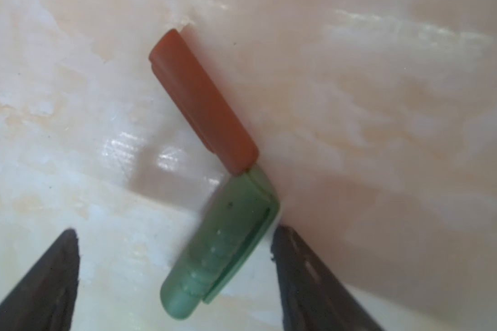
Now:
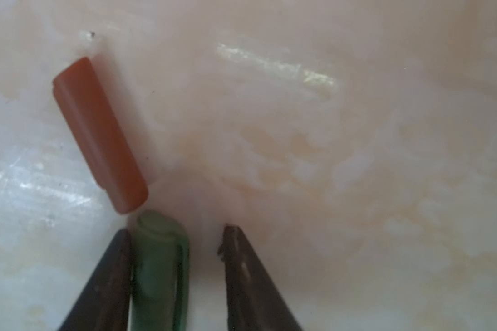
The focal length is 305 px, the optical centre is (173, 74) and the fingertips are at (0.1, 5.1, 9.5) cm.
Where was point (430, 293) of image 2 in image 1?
out of view
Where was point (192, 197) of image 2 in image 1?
[281, 153]
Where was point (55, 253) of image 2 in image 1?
[153, 198]
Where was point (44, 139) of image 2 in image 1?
[137, 95]
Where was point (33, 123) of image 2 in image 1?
[127, 80]
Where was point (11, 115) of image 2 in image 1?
[108, 74]
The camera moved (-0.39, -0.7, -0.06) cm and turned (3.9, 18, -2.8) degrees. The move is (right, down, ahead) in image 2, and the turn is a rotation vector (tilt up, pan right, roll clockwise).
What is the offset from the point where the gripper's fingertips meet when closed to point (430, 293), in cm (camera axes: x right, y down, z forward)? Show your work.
In image 1: out of view, so can't triangulate
Depth by eye ≈ 9.9 cm
Right of the camera ≈ 8.3 cm
Down from the camera ≈ 6.7 cm
Offset = (right, down, depth) - fingertips = (8.3, 6.7, 9.9) - (0.1, 5.1, 9.5) = (8.2, 1.6, 0.4) cm
If I closed now, would that point be between the fingertips? no
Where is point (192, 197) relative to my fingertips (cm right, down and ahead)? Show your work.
In image 1: (281, 153)
Lens distortion: small, but non-square pixels can throw off triangulation
Depth by eye ≈ 9.7 cm
Right of the camera ≈ 0.6 cm
Down from the camera ≈ 3.6 cm
Offset = (right, down, depth) - fingertips = (0.6, 3.6, 9.7) - (0.1, 5.1, 9.5) = (0.5, -1.5, 0.2) cm
If I closed now, would that point be between the fingertips? maybe
